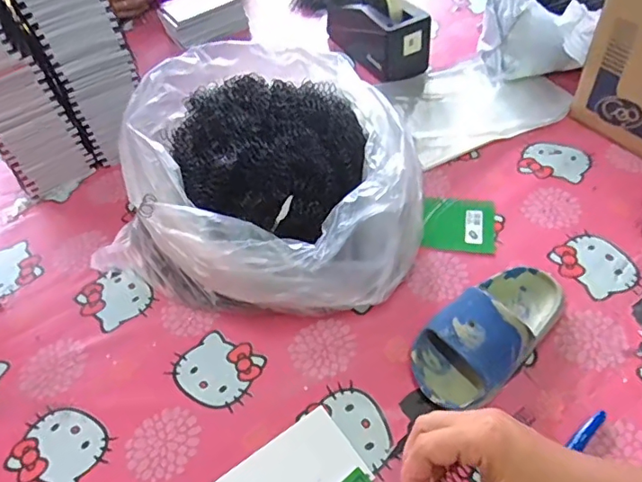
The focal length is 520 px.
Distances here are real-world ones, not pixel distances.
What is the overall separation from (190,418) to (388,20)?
1.992 feet

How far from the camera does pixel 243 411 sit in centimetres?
48.7

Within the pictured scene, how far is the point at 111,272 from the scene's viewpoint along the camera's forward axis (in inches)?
23.77

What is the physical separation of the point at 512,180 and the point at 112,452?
0.537m

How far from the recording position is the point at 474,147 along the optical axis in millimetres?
694

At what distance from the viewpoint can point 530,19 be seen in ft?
2.275

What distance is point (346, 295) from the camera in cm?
50.4

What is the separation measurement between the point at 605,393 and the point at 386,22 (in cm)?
56.6

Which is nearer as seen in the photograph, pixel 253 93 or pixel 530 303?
pixel 530 303

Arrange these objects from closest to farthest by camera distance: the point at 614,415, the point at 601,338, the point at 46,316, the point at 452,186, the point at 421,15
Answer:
the point at 614,415 → the point at 601,338 → the point at 46,316 → the point at 452,186 → the point at 421,15

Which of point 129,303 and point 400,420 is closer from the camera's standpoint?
point 400,420

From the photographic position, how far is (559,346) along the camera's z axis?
50.2 cm

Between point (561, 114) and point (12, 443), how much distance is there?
75.3 cm

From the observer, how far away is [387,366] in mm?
502

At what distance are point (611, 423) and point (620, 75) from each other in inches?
16.05

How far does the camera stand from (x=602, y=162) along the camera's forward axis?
2.159 feet

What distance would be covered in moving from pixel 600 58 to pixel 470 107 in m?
0.170

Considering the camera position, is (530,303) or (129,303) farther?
(129,303)

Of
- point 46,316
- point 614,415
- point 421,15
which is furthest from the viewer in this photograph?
point 421,15

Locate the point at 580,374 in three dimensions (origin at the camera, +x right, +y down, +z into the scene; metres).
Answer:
(0.239, 0.123, 0.481)

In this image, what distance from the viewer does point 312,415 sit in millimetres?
479

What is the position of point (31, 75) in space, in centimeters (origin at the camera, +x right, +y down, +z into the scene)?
(-33.7, -19.3, 60.6)

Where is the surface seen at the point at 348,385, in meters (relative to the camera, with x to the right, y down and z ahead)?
(0.026, 0.137, 0.494)
